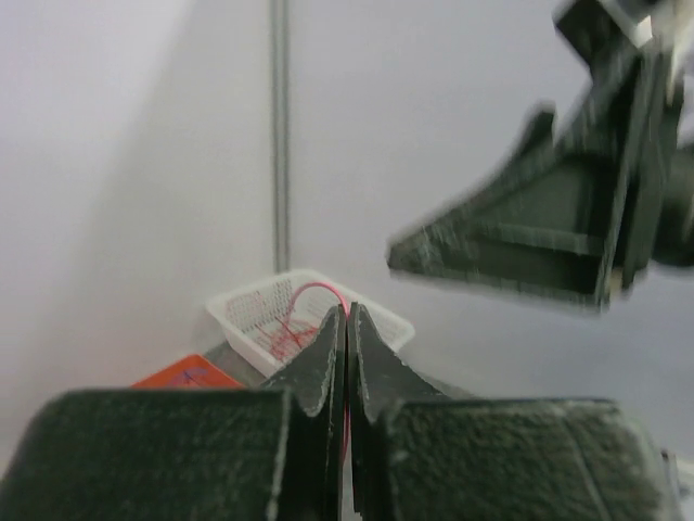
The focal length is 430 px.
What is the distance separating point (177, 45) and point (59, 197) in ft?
0.96

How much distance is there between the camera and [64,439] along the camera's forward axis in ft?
0.10

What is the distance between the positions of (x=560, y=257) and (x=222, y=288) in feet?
2.61

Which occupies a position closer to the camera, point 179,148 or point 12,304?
point 12,304

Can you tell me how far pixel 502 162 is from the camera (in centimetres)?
67.8

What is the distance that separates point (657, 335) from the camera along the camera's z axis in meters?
0.64

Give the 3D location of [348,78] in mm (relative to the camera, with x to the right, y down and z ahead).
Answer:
(-8, -335, 774)

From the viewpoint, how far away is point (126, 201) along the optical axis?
0.66 meters

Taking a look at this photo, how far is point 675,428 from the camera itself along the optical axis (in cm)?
66.3

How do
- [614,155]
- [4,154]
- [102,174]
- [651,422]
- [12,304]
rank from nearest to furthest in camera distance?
[614,155], [4,154], [12,304], [102,174], [651,422]

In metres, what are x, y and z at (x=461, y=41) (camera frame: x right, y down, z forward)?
(0.168, -0.341, 0.653)

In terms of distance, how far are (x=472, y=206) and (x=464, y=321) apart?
665 mm

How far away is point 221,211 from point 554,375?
2.235ft

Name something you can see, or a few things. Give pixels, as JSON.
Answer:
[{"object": "thin pink cable", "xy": [316, 284]}]

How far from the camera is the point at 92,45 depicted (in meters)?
0.56

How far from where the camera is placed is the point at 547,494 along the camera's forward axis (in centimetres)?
2.9

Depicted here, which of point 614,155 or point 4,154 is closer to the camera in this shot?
point 614,155

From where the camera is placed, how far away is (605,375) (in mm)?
693
